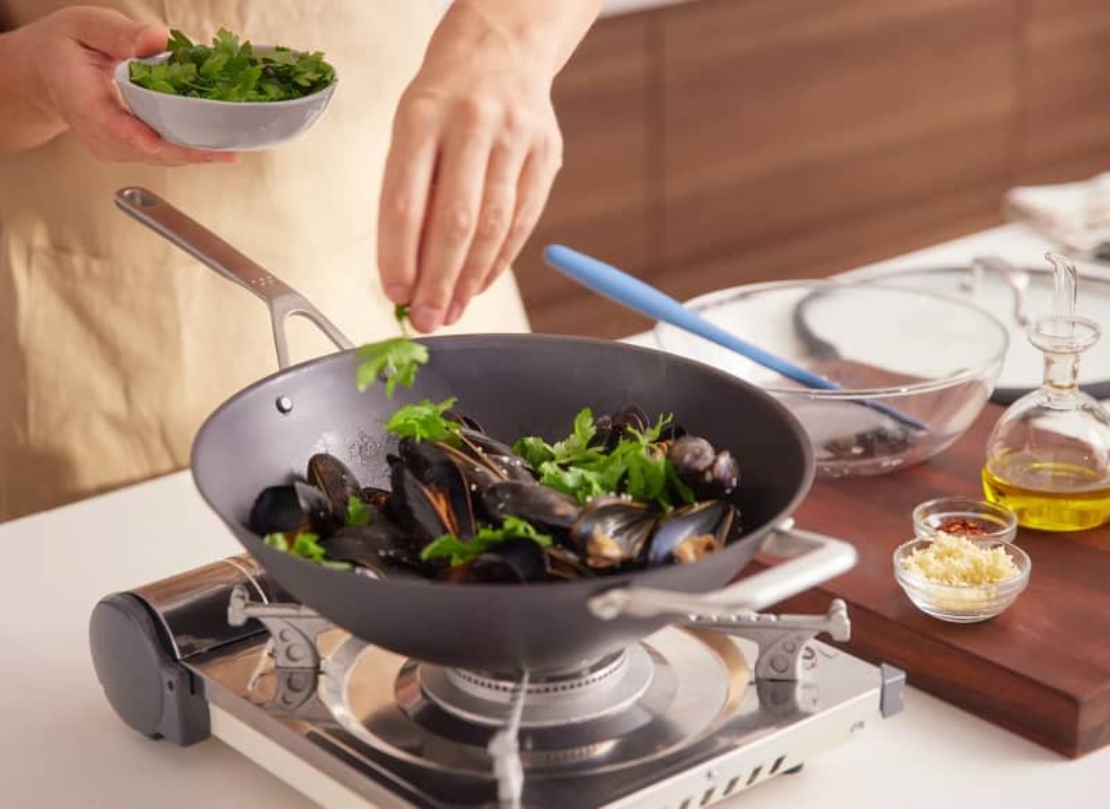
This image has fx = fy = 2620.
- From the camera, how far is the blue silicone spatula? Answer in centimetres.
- 160 cm
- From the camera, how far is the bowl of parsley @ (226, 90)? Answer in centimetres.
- 159 cm
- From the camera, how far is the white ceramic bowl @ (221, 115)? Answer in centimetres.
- 157 cm
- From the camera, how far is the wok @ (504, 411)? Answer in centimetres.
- 140 cm
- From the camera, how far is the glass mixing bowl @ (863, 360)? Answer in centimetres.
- 171 cm
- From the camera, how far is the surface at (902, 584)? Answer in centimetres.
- 140 cm
